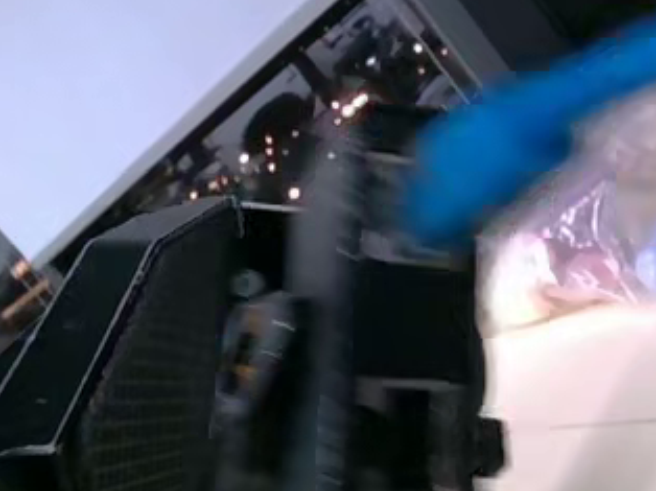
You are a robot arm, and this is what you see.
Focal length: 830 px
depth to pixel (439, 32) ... 88.1 centimeters
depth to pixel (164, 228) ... 8.7 centimeters
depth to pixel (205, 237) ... 9.1 centimeters
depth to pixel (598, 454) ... 43.0 centimeters
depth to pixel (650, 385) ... 44.3 centimeters
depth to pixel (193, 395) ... 8.5 centimeters
